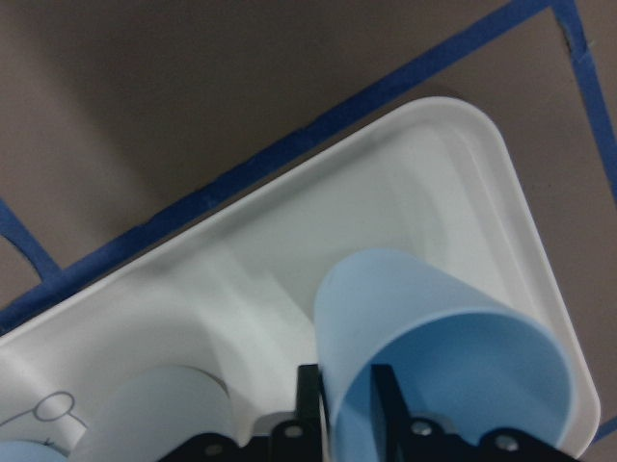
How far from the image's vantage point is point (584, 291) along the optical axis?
23.2 cm

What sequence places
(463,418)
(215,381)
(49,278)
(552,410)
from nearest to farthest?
1. (552,410)
2. (463,418)
3. (49,278)
4. (215,381)

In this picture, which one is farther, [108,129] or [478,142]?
[478,142]

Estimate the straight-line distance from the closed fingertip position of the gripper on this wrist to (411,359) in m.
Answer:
0.049

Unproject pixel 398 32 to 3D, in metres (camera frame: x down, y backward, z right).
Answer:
(-0.081, -0.180, 0.035)

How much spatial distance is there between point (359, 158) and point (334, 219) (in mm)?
29

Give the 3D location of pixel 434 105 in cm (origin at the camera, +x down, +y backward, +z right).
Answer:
(-5.2, -18.3, 5.0)

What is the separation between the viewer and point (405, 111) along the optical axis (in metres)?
0.182

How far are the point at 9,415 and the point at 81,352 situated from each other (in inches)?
1.75

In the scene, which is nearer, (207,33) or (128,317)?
(207,33)

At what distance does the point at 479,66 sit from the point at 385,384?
0.448 feet

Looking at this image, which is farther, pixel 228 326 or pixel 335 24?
pixel 228 326

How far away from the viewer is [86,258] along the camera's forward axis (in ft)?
0.608

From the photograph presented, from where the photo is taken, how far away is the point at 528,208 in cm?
21.2

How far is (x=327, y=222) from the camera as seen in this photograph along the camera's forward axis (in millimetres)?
195

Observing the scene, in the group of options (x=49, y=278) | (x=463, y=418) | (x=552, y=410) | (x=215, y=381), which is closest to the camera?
(x=552, y=410)

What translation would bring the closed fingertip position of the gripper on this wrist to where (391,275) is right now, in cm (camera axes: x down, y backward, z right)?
(-4.1, -1.5, 1.9)

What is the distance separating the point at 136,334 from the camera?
19.6 cm

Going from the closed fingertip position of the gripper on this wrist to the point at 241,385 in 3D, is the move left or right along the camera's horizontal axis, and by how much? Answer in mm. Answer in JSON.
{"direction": "left", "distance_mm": 45}

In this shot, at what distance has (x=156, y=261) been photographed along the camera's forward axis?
0.187 meters

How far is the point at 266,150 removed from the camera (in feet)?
0.606

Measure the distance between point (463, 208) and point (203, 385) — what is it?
0.139 metres

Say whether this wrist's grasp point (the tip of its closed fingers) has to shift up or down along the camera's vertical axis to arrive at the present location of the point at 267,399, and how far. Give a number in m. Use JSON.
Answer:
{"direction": "down", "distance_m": 0.023}

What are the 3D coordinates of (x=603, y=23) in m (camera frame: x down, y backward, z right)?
(-0.091, -0.193, 0.127)

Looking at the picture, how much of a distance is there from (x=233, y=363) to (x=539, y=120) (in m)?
0.178

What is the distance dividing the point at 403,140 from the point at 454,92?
0.099 feet

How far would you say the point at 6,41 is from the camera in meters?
0.159
